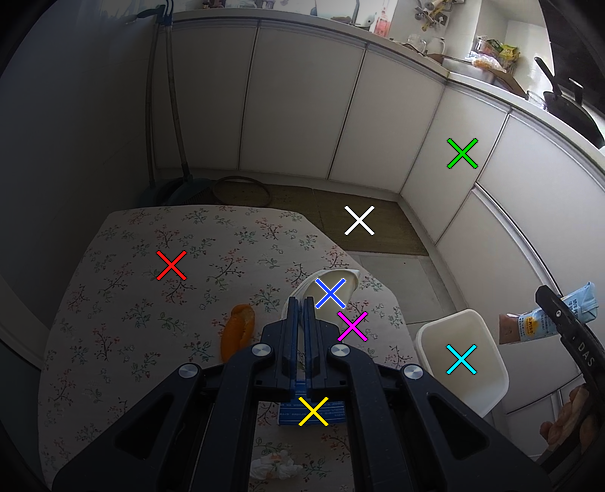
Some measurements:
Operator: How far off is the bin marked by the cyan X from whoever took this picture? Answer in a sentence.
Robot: The bin marked by the cyan X sits about 41.9 cm away.
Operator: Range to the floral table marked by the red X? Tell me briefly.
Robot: Roughly 33.6 cm from the viewpoint.
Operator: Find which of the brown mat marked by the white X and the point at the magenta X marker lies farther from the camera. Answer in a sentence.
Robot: It's the brown mat marked by the white X.
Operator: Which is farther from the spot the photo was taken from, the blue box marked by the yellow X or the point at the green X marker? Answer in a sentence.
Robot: My answer is the point at the green X marker.
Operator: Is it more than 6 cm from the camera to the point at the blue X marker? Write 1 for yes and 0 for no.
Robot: 1
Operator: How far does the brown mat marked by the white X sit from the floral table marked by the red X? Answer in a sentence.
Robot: I'd say 82.9 cm.
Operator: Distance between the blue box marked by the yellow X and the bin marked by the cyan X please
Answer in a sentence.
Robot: It comes to 44.0 cm.
